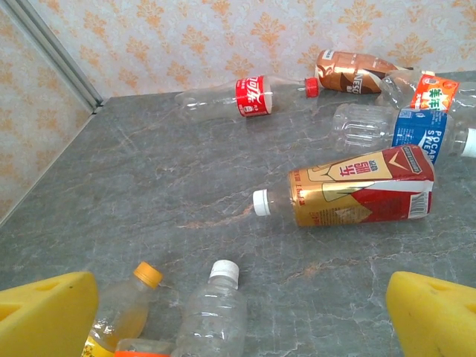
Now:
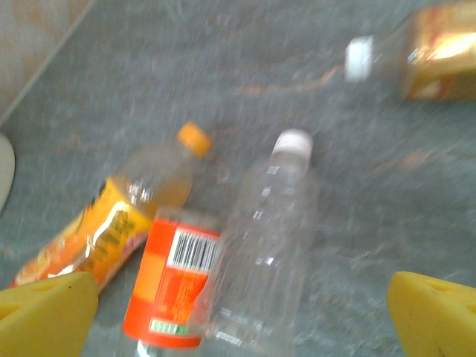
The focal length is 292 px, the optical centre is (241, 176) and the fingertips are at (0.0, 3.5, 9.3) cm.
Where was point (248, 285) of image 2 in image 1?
out of view
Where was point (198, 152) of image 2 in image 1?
[152, 284]
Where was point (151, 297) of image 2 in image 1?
out of view
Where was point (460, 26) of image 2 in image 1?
[314, 181]
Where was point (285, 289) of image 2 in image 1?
out of view
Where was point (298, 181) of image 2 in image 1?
[230, 299]
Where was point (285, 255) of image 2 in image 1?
out of view
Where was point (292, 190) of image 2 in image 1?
[225, 308]
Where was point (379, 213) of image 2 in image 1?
[293, 316]
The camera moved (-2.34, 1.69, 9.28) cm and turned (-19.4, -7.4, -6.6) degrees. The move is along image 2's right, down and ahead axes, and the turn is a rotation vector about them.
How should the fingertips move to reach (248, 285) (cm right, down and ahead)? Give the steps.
Same point in image 1: out of view, so can't triangulate
Estimated depth ≈ 16.6 cm
Right of the camera = (x - centre x) × depth / focal length = (248 - 241) × 16.6 / 292 = 0.4 cm
Down from the camera = (y - centre y) × depth / focal length = (285 - 176) × 16.6 / 292 = 6.2 cm
Offset = (right, down, depth) - fingertips = (0.4, 6.2, 16.6) - (0.0, 3.5, 9.3) = (0.4, 2.7, 7.3) cm
Would closing now pinch that exact spot? no
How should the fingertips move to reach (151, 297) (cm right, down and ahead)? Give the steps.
Same point in image 1: out of view, so can't triangulate
Estimated depth ≈ 18.5 cm
Right of the camera = (x - centre x) × depth / focal length = (151 - 241) × 18.5 / 292 = -5.7 cm
Down from the camera = (y - centre y) × depth / focal length = (297 - 176) × 18.5 / 292 = 7.7 cm
Offset = (right, down, depth) - fingertips = (-5.7, 7.7, 18.5) - (0.0, 3.5, 9.3) = (-5.7, 4.2, 9.2) cm
Would closing now pinch that exact spot? no
